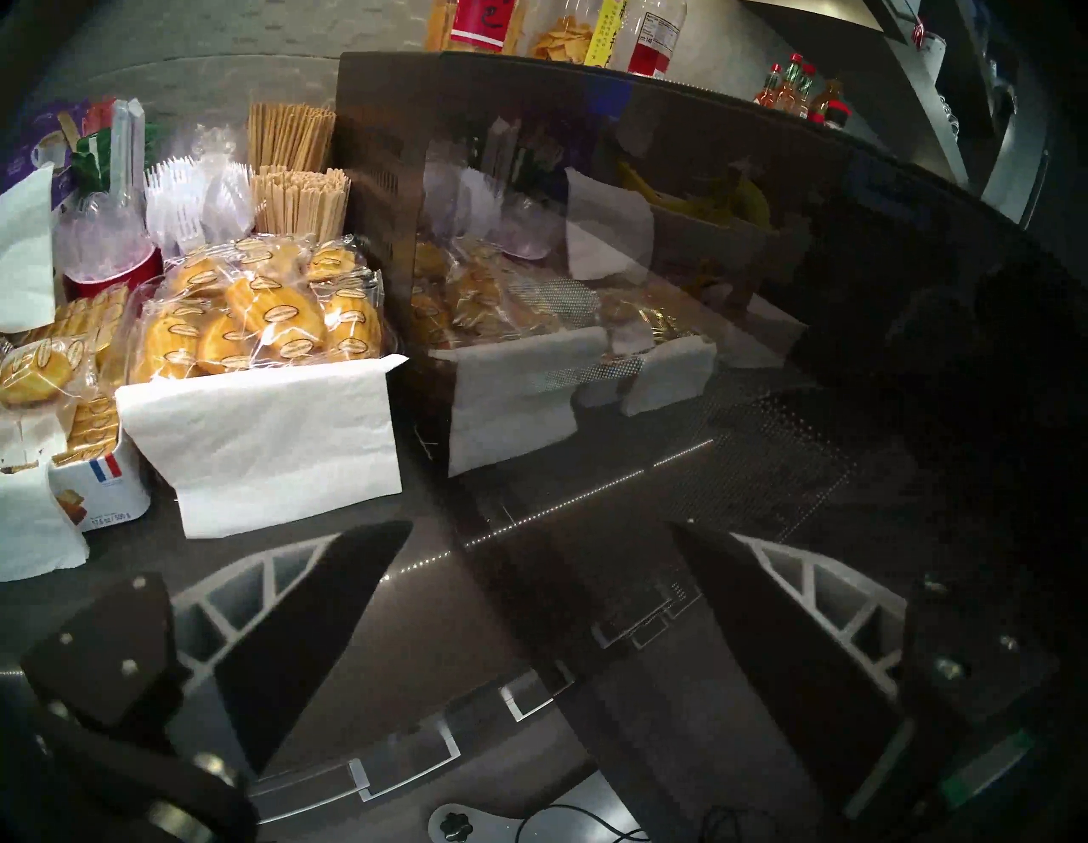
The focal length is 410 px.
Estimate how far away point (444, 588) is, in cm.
28.7
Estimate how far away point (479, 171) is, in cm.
20.7
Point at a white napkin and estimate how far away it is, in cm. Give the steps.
Position in the image: (255, 449)
Edges: (151, 462), (393, 436)
Apparent span = √((393 - 151)² + (462 - 436)²) = 243 px
True span ≈ 16.4 cm
Depth = focal length × true span / apparent span = 410 × 16.4 / 243 = 27.7 cm
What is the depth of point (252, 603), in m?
0.066
